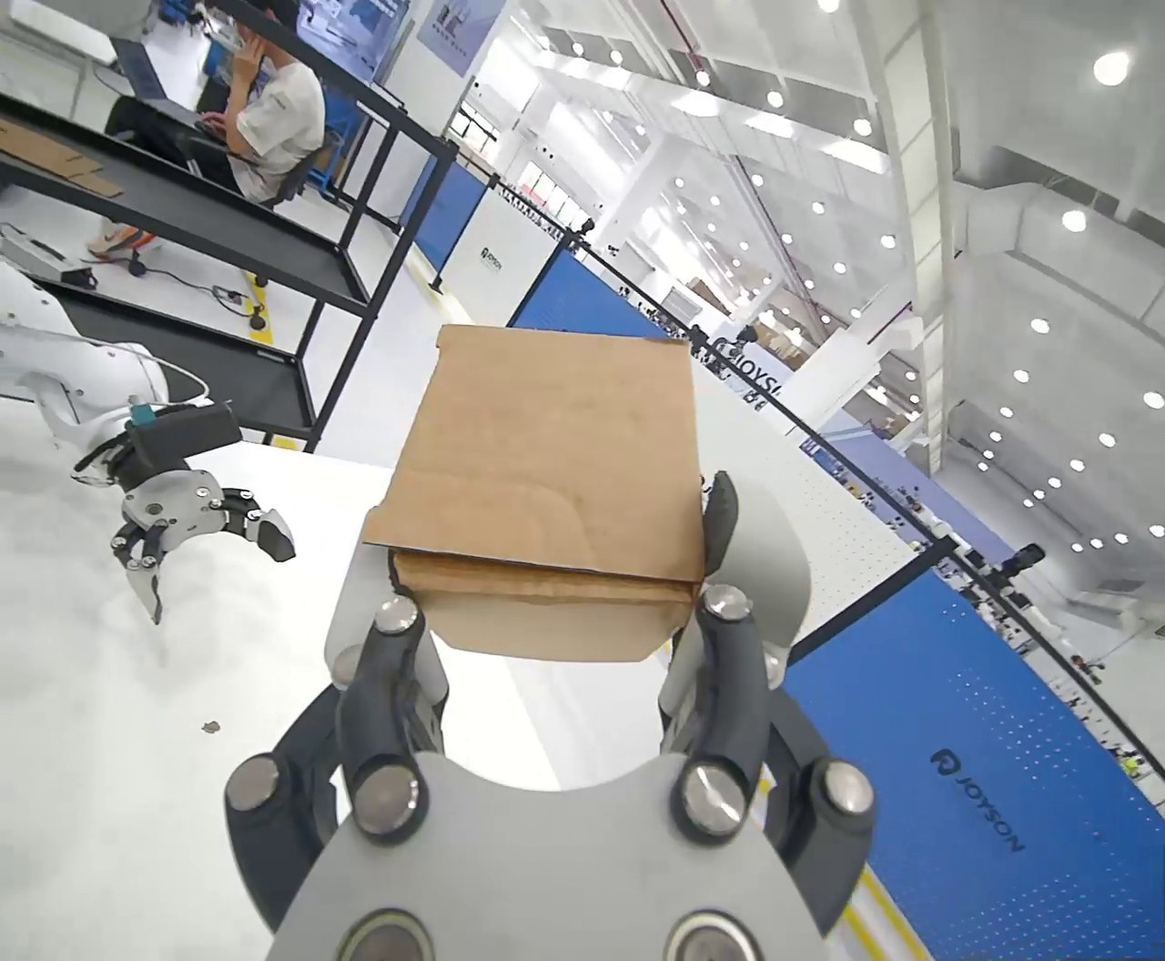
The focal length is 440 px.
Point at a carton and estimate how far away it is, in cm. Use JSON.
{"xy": [546, 453], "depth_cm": 10.9}
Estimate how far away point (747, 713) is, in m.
0.07
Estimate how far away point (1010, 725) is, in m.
1.30
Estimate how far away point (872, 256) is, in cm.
444.3
